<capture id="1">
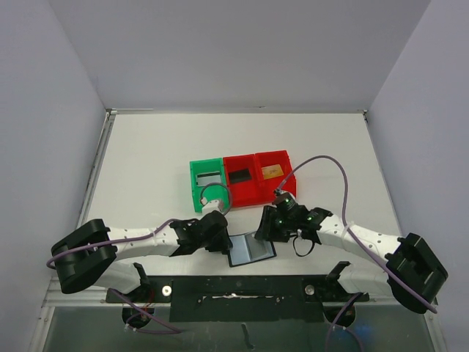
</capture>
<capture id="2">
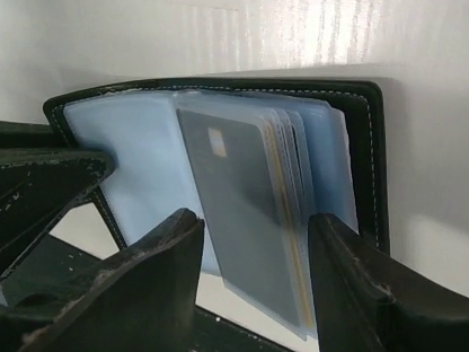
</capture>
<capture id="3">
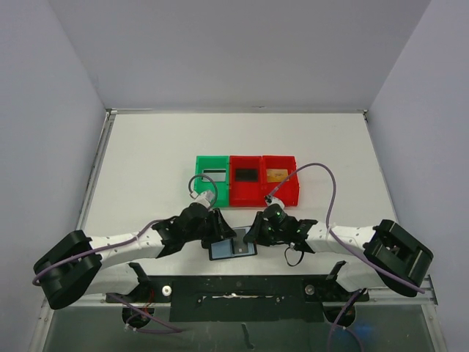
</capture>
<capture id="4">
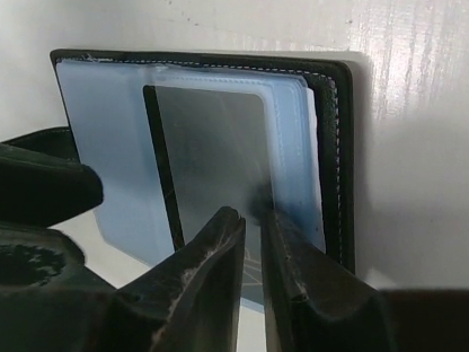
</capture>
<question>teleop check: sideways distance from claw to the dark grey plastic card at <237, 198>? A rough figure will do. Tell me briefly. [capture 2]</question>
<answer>About 7mm left, I think.</answer>
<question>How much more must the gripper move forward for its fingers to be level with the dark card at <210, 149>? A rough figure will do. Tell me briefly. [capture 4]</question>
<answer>Around 22mm forward.</answer>
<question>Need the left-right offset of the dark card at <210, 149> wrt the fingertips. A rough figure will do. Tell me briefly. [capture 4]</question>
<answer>Roughly 15mm left.</answer>
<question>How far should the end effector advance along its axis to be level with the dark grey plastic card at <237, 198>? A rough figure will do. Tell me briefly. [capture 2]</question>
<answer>Estimated 16mm.</answer>
